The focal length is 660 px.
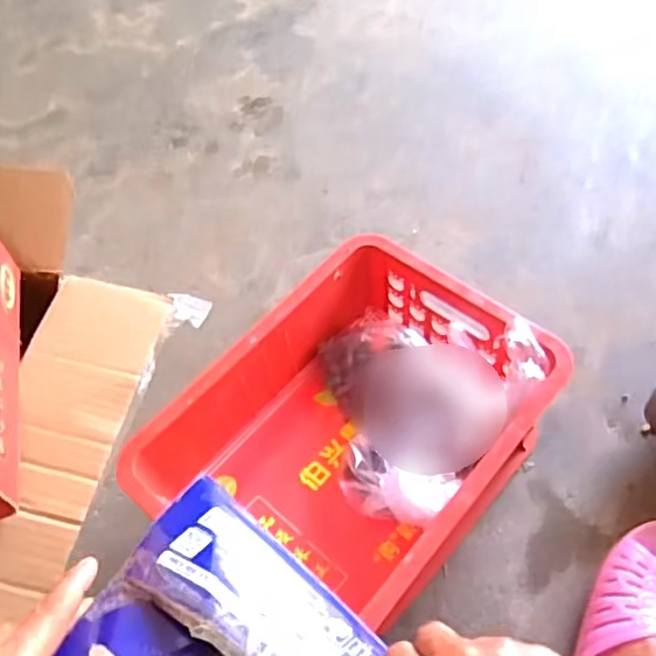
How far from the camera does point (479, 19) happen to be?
1.186m

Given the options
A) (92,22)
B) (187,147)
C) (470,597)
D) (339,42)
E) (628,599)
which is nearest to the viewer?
(628,599)

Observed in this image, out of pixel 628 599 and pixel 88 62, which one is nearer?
pixel 628 599

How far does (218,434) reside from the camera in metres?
0.693

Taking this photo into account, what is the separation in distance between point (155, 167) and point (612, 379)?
729 millimetres

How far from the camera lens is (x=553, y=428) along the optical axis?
0.731m

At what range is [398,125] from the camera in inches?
40.79

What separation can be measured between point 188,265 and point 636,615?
67.1 centimetres

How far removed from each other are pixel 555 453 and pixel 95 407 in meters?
0.476

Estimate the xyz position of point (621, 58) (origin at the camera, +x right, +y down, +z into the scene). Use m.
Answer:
(0.487, -0.447, 1.096)

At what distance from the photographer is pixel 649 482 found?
0.693 metres

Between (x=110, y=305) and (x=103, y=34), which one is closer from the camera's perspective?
(x=110, y=305)

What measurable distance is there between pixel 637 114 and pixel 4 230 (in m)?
0.917

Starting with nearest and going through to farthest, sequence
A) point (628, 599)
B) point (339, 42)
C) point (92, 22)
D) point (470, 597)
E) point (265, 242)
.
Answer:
point (628, 599) < point (470, 597) < point (265, 242) < point (339, 42) < point (92, 22)

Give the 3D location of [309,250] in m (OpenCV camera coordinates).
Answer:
(-0.025, -0.108, 0.919)

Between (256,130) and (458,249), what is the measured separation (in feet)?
1.310

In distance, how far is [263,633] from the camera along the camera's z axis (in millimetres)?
329

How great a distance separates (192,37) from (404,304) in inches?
31.69

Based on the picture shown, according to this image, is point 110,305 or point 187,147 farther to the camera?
point 187,147

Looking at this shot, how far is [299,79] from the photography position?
1133 mm

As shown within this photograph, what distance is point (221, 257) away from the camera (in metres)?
0.925

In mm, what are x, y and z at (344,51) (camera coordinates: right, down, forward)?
(30, -485, 1160)

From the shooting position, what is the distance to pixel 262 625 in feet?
1.096
